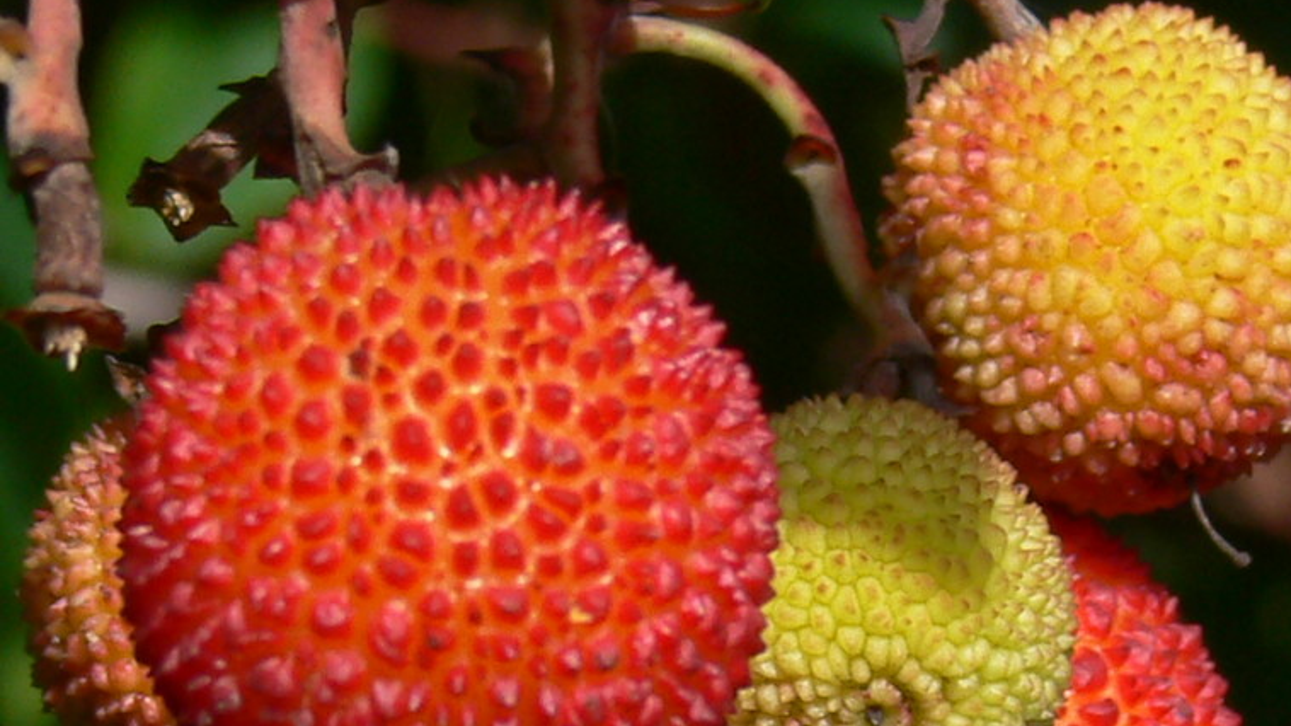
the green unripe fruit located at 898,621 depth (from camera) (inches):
4.4
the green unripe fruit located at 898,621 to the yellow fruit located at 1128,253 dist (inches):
0.6
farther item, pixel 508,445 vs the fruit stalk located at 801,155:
fruit stalk located at 801,155
